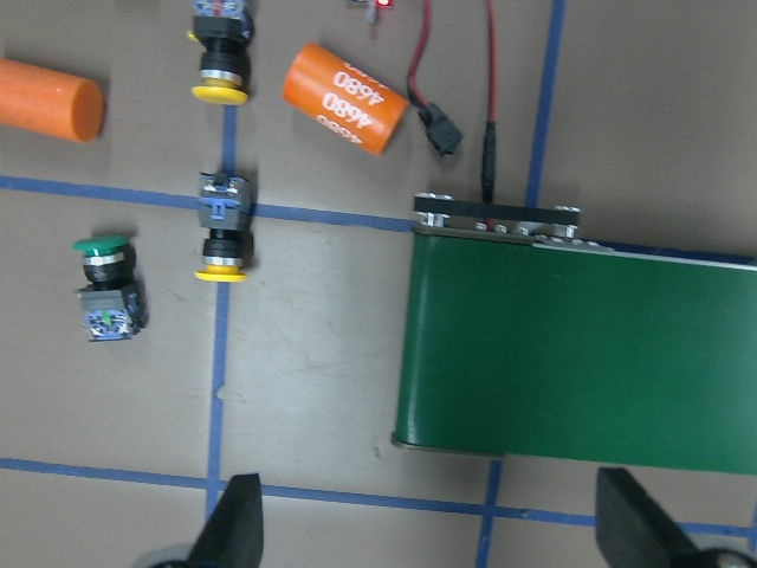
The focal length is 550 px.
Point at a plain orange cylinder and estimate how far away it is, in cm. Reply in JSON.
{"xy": [43, 101], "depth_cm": 37.4}
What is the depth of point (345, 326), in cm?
44.9
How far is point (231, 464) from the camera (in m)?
0.47
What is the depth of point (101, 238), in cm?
42.1
